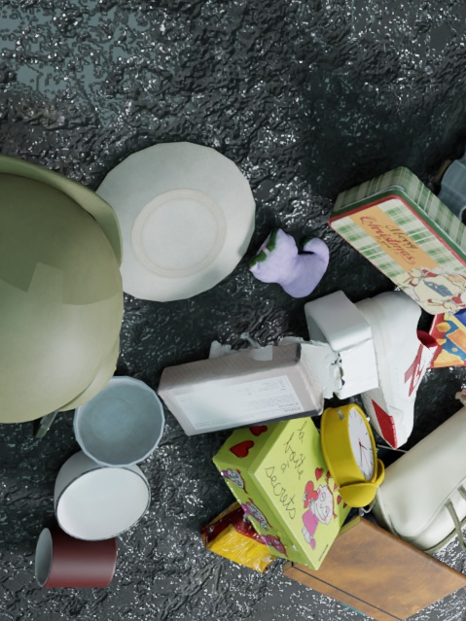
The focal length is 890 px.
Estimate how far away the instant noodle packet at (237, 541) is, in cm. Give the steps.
Edges: (222, 511), (263, 572)
Actual size parallel to the image plane ~ 10.4 cm
Size in pixels = sqrt((263 - 222)**2 + (572 - 511)**2) = 73 px
Distance = focal length * actual size / size in pixels = 890 * 10.4 / 73 = 126.8 cm
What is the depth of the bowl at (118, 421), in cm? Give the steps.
Edges: (73, 421), (165, 421)
Actual size parallel to the image plane ~ 10.9 cm
Size in pixels = 165 - 73 = 92 px
Distance = focal length * actual size / size in pixels = 890 * 10.9 / 92 = 105.4 cm
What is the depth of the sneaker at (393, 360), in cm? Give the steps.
Edges: (393, 291), (399, 448)
Actual size parallel to the image plane ~ 20.9 cm
Size in pixels = sqrt((399 - 393)**2 + (448 - 291)**2) = 157 px
Distance = focal length * actual size / size in pixels = 890 * 20.9 / 157 = 118.5 cm
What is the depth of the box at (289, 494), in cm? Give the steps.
Edges: (237, 429), (319, 568)
Actual size parallel to the image plane ~ 21.2 cm
Size in pixels = sqrt((319 - 237)**2 + (568 - 429)**2) = 161 px
Distance = focal length * actual size / size in pixels = 890 * 21.2 / 161 = 117.2 cm
